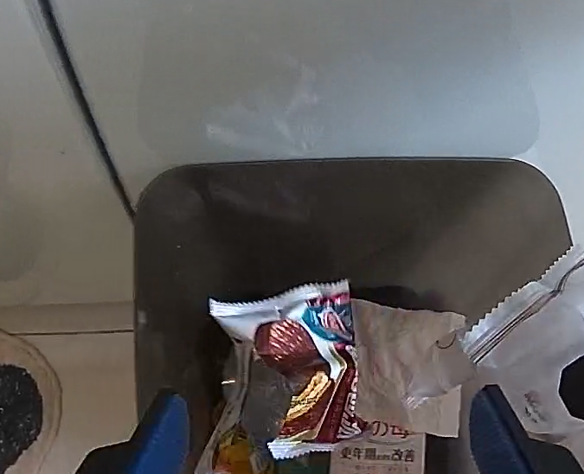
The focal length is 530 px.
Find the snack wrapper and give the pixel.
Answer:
[311,371]

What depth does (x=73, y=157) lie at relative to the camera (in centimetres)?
21.1

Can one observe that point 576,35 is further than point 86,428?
No

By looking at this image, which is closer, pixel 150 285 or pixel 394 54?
pixel 394 54

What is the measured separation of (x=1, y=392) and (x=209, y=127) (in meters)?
0.48

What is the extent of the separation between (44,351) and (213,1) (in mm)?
512

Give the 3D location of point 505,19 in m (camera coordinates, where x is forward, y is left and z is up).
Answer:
(0.144, -0.064, 0.067)

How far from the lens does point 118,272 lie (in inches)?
15.78

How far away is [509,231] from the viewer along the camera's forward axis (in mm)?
255

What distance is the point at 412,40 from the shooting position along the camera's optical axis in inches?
6.07

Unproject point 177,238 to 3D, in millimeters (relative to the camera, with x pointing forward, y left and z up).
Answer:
(245, 53, 0)

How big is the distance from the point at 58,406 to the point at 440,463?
41.2 cm

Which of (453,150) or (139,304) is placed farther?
(453,150)

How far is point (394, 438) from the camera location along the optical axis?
303 mm

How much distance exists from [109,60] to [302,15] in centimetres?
6.1

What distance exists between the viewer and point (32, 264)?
36.4 centimetres

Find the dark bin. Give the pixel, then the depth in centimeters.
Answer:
[358,215], 27.6 centimeters

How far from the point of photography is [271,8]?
0.452 ft

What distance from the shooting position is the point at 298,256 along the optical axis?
1.037 ft

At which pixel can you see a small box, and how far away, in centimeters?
[380, 470], 29.8 centimeters
